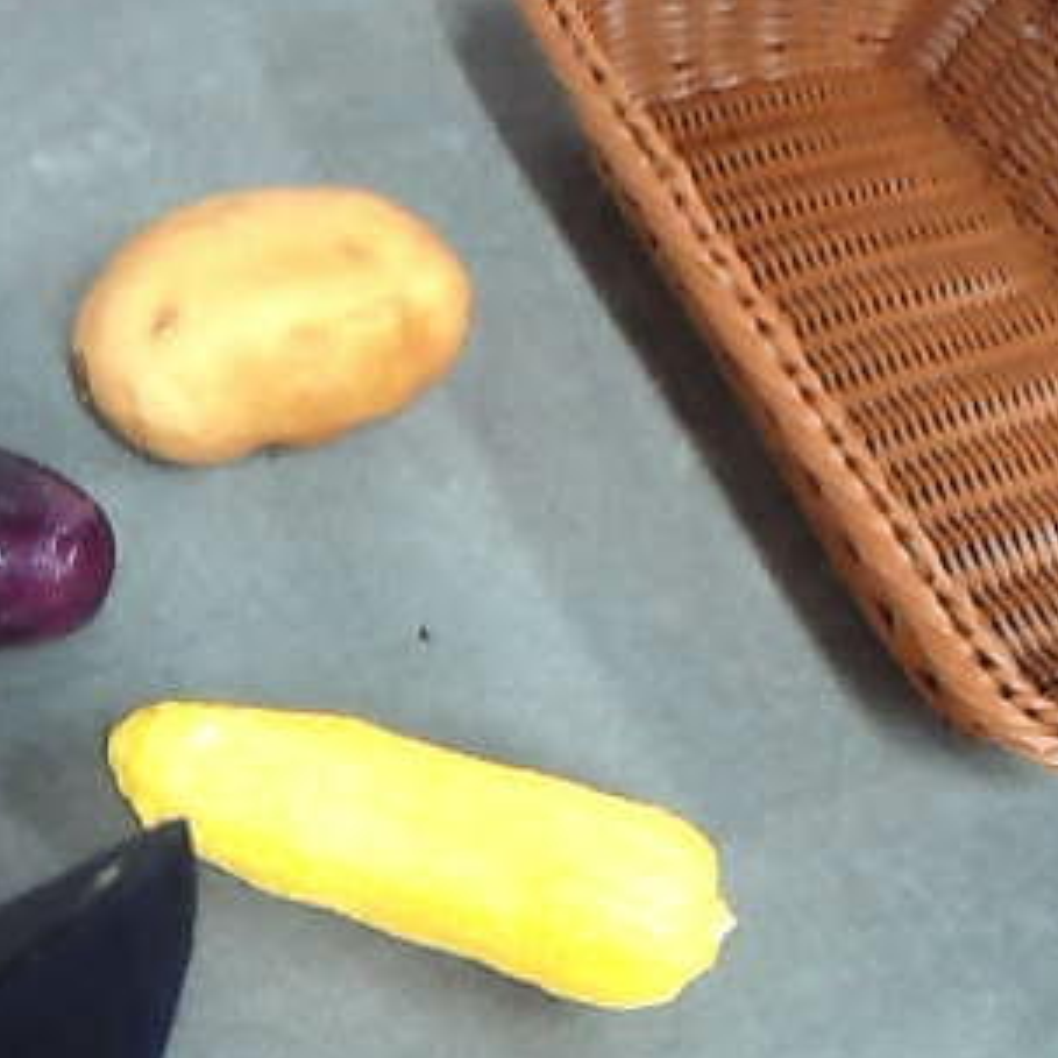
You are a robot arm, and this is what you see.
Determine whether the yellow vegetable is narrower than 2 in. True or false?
True.

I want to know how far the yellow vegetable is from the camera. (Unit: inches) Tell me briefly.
About 12.7 in from the camera.

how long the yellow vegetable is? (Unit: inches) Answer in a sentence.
That's around 5.3 in.

